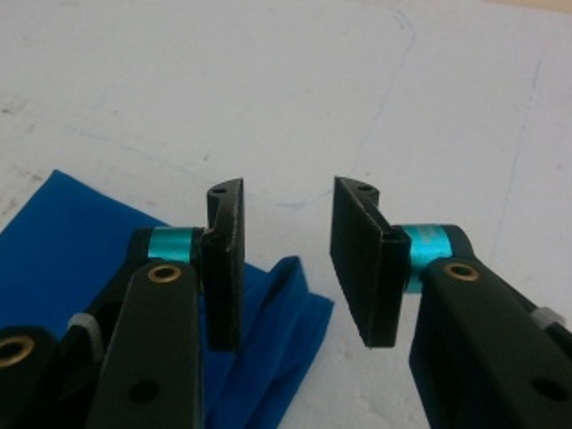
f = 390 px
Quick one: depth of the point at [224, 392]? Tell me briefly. The point at [224, 392] appears at a camera distance of 0.147m.
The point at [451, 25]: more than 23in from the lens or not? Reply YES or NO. NO.
